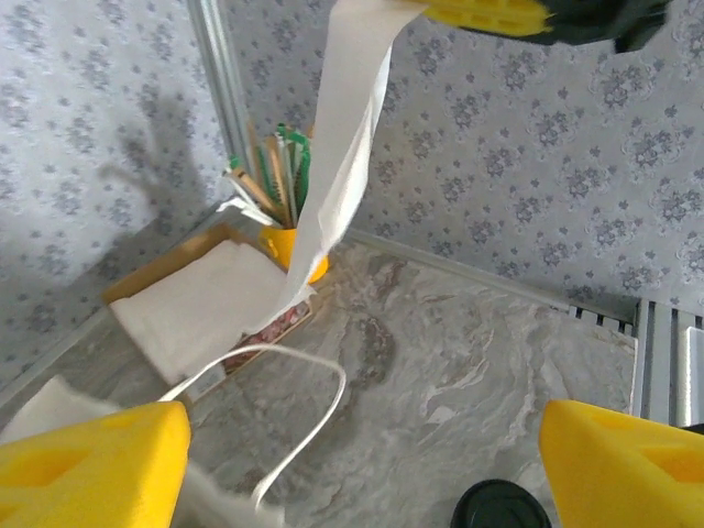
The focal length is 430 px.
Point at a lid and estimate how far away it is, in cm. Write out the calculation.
Position in the image: (501, 508)
Edges: (458, 503), (539, 503)
Size in the image = 539 - 458 = 81 px
Actual size ≈ 7.5 cm
Depth = focal length · actual size / size in the image = 430 · 7.5 / 81 = 39.8 cm
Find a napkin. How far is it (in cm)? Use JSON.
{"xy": [352, 143], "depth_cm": 16.6}
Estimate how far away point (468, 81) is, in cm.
56.5
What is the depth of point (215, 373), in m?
0.542
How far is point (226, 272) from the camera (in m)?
0.664
